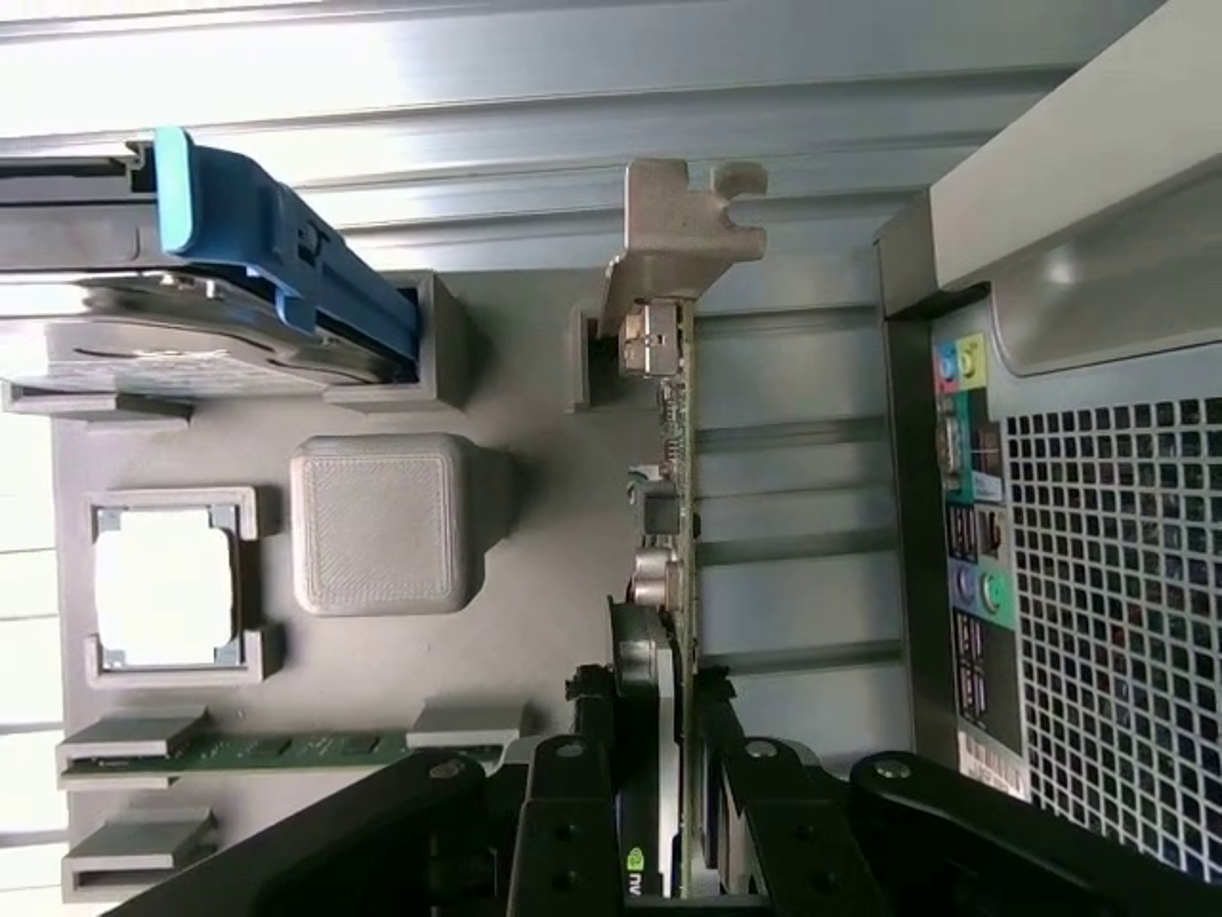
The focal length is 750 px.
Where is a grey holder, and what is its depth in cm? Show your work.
Pixel: (396, 514)
Edges: (399, 436), (404, 614)
Size in pixels = sqrt((404 - 399)^2 + (614 - 436)^2) = 178 px
Physical size ≈ 2.8 cm
Depth = focal length * physical size / size in pixels = 750 * 2.8 / 178 = 11.8 cm
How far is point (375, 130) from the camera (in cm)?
26.3
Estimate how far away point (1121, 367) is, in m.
0.161
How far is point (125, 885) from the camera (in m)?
0.235
